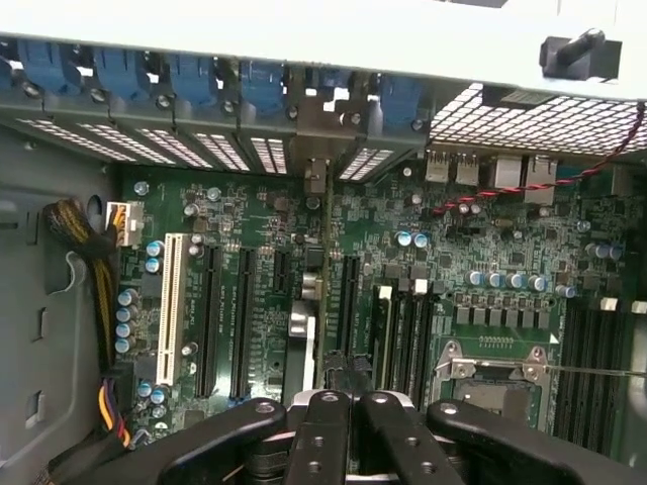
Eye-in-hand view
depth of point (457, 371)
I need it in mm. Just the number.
241
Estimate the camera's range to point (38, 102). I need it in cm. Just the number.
12.3
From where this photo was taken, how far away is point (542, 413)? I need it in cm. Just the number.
25.1
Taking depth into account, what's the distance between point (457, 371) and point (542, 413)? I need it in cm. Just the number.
6.6
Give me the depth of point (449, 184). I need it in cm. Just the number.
23.9
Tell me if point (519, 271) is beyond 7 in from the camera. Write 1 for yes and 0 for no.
1
